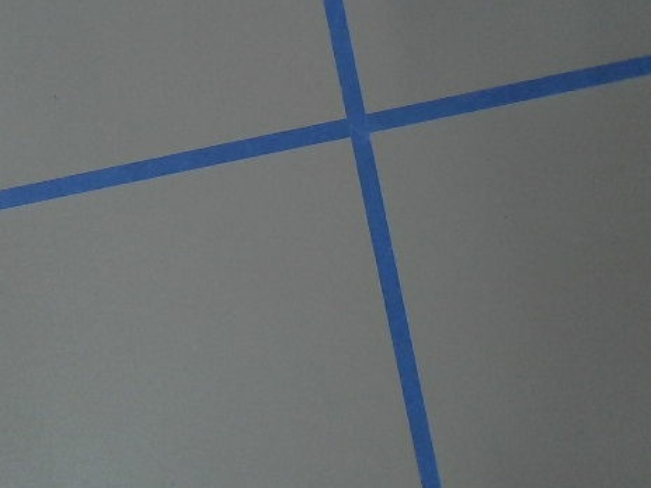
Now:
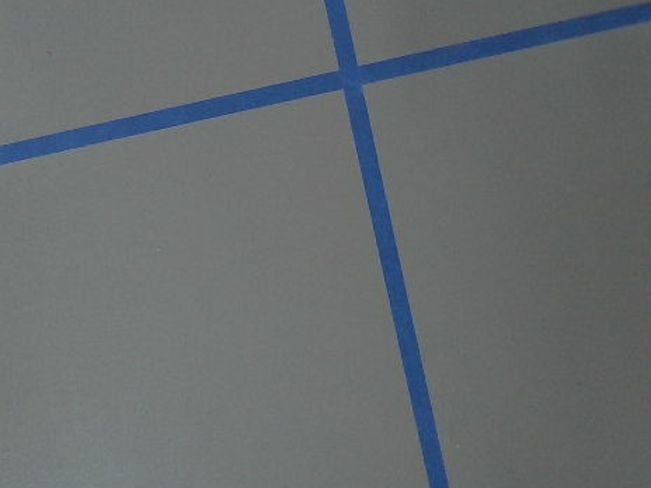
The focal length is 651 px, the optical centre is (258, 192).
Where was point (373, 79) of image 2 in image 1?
[381, 127]
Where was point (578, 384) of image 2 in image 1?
[580, 433]
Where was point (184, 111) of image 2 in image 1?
[191, 157]
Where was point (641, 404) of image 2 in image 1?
[642, 452]
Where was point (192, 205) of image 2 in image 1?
[199, 251]
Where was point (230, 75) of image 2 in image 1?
[238, 121]
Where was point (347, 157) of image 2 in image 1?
[354, 205]
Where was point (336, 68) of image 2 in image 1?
[343, 116]
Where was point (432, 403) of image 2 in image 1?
[436, 450]
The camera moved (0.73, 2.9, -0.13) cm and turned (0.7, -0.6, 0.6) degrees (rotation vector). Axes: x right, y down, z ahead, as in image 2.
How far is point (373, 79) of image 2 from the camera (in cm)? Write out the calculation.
In image 1: (381, 127)
Lens distortion: small
With the camera's turn undone = (381, 127) rotated by (-0.7, 0.6, -0.6) degrees = (387, 134)
Parallax in y = 134 − 79 = 55 px
Pixels from centre = 134 − 192 = -58 px
Depth = (focal length × move down − pixels from centre × move ahead) / parallax = (651 × 2.9 − (-58) × (-0.13)) / 55 = (1887.9 − 7.54) / 55 = 1880.36 / 55 = 34.2 cm
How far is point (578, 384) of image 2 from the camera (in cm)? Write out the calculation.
In image 1: (580, 433)
Lens distortion: small
With the camera's turn undone = (580, 433) rotated by (-0.7, 0.6, -0.6) degrees = (593, 440)
Parallax in y = 440 − 384 = 56 px
Pixels from centre = 440 − 192 = 248 px
Depth = (focal length × move down − pixels from centre × move ahead) / parallax = (651 × 2.9 − 248 × (-0.13)) / 56 = (1887.9 − (-32.24)) / 56 = 1920.14 / 56 = 34.3 cm
